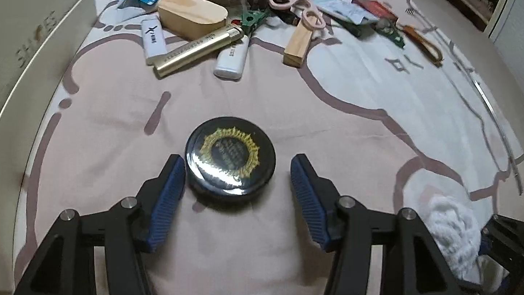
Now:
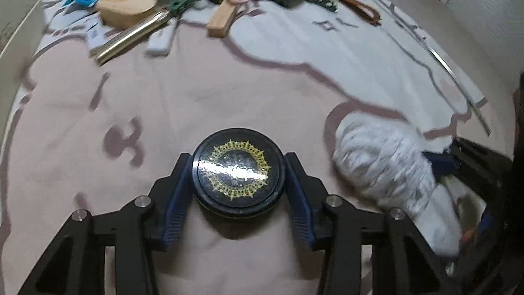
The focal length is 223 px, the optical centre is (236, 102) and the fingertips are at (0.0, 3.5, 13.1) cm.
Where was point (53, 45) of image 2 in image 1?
[103, 42]
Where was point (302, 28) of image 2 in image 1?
[376, 66]
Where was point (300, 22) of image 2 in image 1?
[373, 57]
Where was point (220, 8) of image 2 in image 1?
[296, 32]
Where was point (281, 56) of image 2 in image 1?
[357, 98]
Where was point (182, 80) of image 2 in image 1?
[256, 113]
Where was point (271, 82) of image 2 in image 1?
[348, 128]
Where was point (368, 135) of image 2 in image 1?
[431, 198]
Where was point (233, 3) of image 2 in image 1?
[310, 28]
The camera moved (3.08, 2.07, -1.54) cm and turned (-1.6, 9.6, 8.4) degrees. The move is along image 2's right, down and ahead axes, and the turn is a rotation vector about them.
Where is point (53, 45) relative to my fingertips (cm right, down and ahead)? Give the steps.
In image 1: (103, 42)
Lens distortion: too large to triangulate
Depth ~ 18.4 cm
Right of the camera ~ -20.7 cm
Down from the camera ~ -6.5 cm
From the fingertips = (right, down, depth) - fingertips = (-20.7, -6.5, 18.4) - (0.0, 3.5, 13.1) = (-20.7, -10.0, 5.3) cm
Between the fingers? no
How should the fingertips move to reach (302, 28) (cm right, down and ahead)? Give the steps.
In image 1: (376, 66)
Lens distortion: too large to triangulate
Depth ~ 24.0 cm
Right of the camera ~ 7.7 cm
Down from the camera ~ -8.5 cm
From the fingertips = (right, down, depth) - fingertips = (7.7, -8.5, 24.0) - (0.0, 3.5, 13.1) = (7.7, -12.0, 10.9) cm
Between the fingers? no
